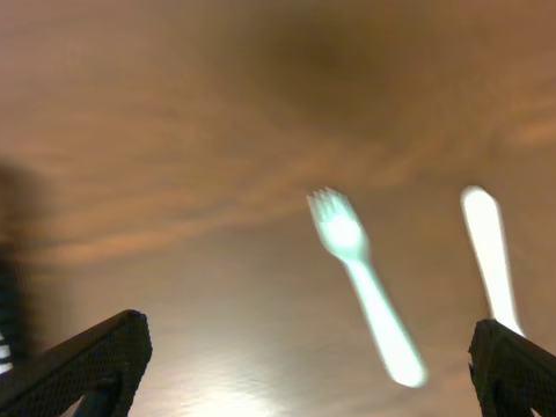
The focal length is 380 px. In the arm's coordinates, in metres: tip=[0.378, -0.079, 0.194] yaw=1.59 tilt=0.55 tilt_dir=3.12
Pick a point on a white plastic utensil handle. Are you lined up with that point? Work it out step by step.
White plastic utensil handle: at (401, 358)
Spot straight below the gripper: (301, 282)
Error right in the image ≈ 0.079 m
Error up in the image ≈ -0.059 m
Image right, in the arm's axes = (cos(yaw), sin(yaw)) = (cos(1.59), sin(1.59)) = (-0.019, 1.000)
Image up, in the arm's axes = (-sin(yaw), cos(yaw)) = (-1.000, -0.019)
Move = error right × image right + error up × image up = 0.079 × (-0.019, 1.000) + (-0.059) × (-1.000, -0.019) = (0.057, 0.080) m
Goal = tip + move = (0.378, -0.079) + (0.057, 0.080) = (0.435, 0.001) m
Length of the move = √(0.057² + 0.080²) = 0.098 m
Lined up (within 0.02 m)? 0.098 ≥ 0.02, so no
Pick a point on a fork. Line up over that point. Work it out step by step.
Fork: at (342, 233)
Spot straight below the gripper: (301, 282)
Error right in the image ≈ 0.033 m
Error up in the image ≈ 0.038 m
Image right, in the arm's axes = (cos(yaw), sin(yaw)) = (cos(1.59), sin(1.59)) = (-0.019, 1.000)
Image up, in the arm's axes = (-sin(yaw), cos(yaw)) = (-1.000, -0.019)
Move = error right × image right + error up × image up = 0.033 × (-0.019, 1.000) + 0.038 × (-1.000, -0.019) = (-0.039, 0.032) m
Goal = tip + move = (0.378, -0.079) + (-0.039, 0.032) = (0.339, -0.047) m
Length of the move = √((-0.039)² + 0.032²) = 0.050 m
Lined up already (within 0.02 m)? 0.050 ≥ 0.02, so no
